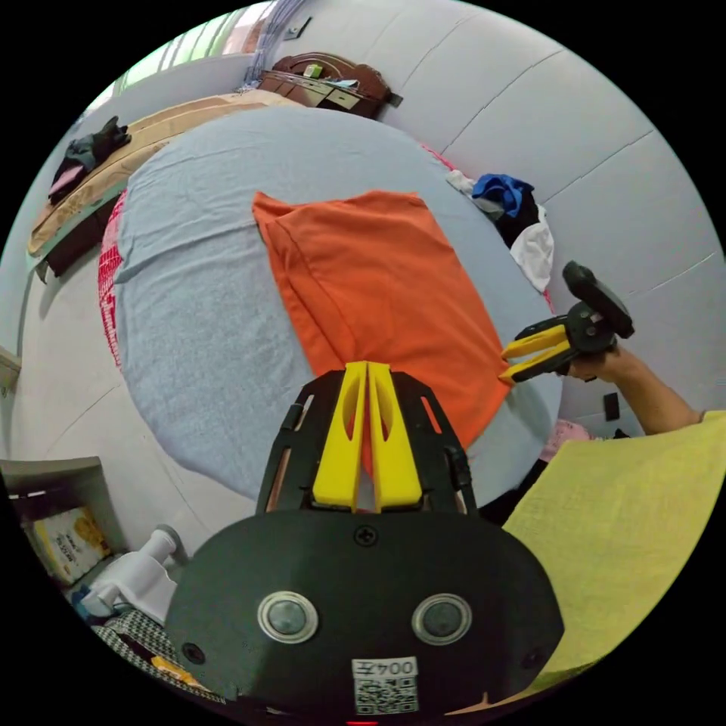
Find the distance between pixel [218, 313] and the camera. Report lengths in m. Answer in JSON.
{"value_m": 0.207}
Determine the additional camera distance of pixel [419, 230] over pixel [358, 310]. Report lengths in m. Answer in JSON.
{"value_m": 0.090}
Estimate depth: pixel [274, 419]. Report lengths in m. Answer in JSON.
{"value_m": 0.210}
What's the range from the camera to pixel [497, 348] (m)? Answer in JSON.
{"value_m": 0.405}
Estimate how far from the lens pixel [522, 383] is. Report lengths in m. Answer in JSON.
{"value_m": 0.442}
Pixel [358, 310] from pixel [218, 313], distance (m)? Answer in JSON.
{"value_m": 0.173}
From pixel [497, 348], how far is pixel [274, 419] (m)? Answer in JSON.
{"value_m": 0.435}
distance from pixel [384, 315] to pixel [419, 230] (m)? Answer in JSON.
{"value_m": 0.222}
